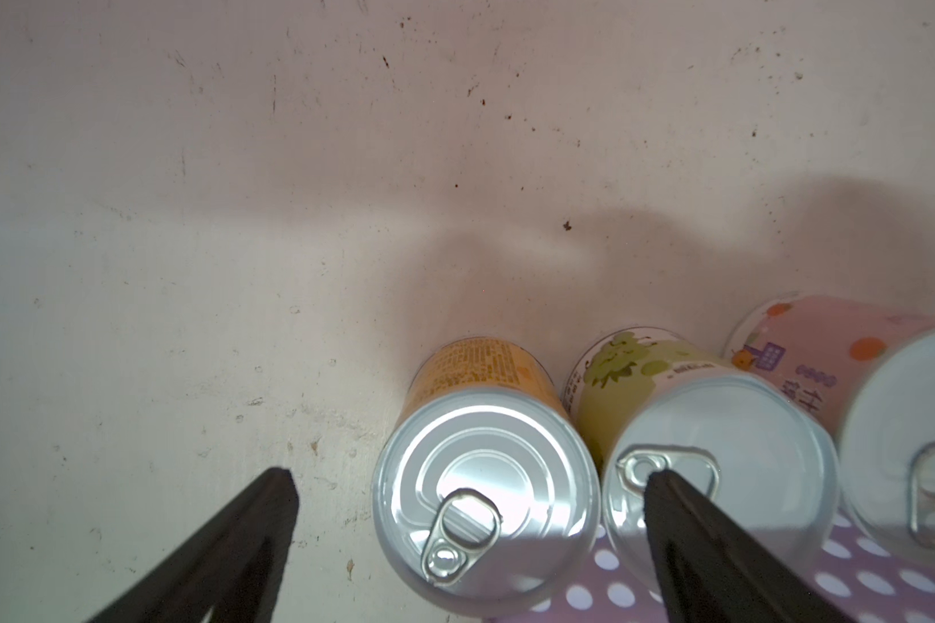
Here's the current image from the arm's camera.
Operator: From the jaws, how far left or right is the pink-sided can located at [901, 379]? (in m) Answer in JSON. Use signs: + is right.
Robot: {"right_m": 0.136}
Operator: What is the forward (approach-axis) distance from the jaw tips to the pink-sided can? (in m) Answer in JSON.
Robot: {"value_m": 0.031}
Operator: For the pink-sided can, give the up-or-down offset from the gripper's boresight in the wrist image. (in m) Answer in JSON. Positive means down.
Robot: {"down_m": -0.006}
